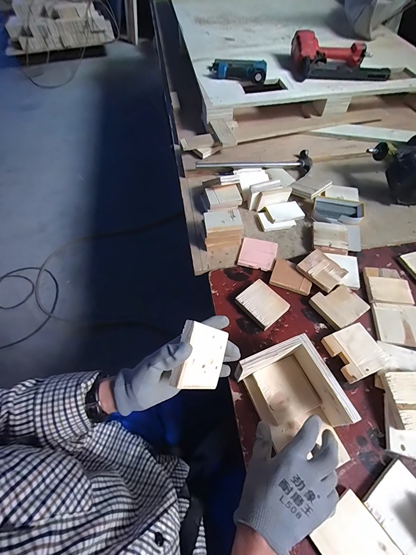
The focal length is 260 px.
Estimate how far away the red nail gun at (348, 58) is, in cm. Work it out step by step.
Edge pixels: (295, 67), (390, 70)
Physical size ≈ 34.2 cm
Apparent size = √((390 − 295)² + (70 − 67)²) = 95 px
Depth = focal length × physical size ÷ apparent size = 260 × 34.2 ÷ 95 = 93.6 cm
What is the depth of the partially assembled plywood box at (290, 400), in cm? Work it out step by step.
Edge pixels: (272, 346), (339, 467)
Physical size ≈ 23.3 cm
Apparent size = √((339 − 272)² + (467 − 346)²) = 138 px
Depth = focal length × physical size ÷ apparent size = 260 × 23.3 ÷ 138 = 43.9 cm
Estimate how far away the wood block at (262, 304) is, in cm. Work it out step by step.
Edge pixels: (246, 288), (279, 319)
Physical size ≈ 9.9 cm
Apparent size = √((279 − 246)² + (319 − 288)²) = 45 px
Depth = focal length × physical size ÷ apparent size = 260 × 9.9 ÷ 45 = 57.2 cm
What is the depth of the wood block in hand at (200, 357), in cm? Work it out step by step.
Edge pixels: (198, 322), (179, 390)
Physical size ≈ 9.7 cm
Apparent size = √((198 − 179)² + (390 − 322)²) = 71 px
Depth = focal length × physical size ÷ apparent size = 260 × 9.7 ÷ 71 = 35.5 cm
